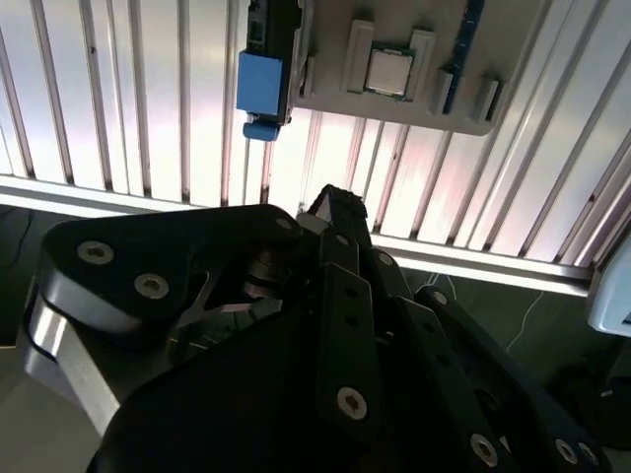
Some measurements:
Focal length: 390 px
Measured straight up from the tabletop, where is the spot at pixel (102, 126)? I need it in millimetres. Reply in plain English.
Measured up from the tabletop, the spot at pixel (102, 126) is at 0 mm.

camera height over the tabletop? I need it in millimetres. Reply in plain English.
The camera is 356 mm above the tabletop.

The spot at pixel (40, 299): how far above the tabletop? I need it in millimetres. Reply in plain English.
The spot at pixel (40, 299) is 304 mm above the tabletop.

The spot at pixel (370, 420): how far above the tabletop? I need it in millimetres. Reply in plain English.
Relative to the tabletop, the height of the spot at pixel (370, 420) is 318 mm.

